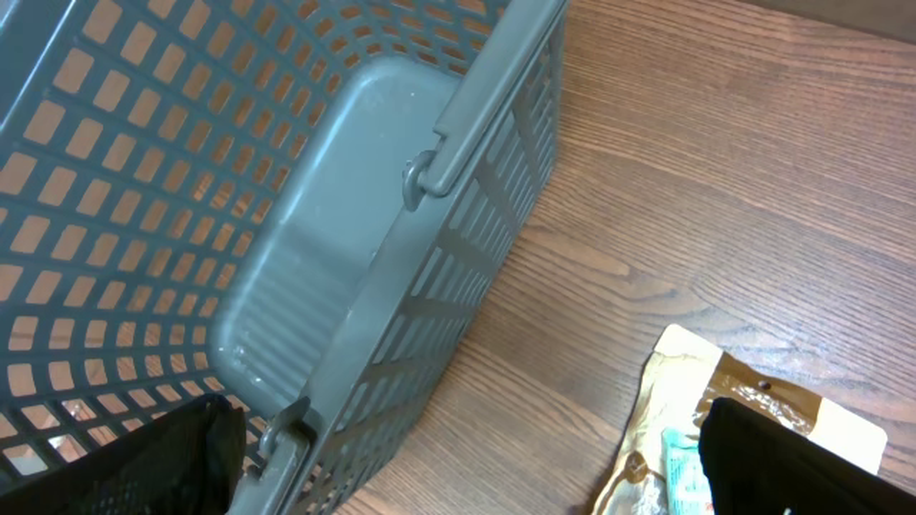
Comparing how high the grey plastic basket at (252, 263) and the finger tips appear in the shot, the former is higher.
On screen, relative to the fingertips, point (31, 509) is lower.
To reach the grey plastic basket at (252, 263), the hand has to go left.
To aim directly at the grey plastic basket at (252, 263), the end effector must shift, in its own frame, down.
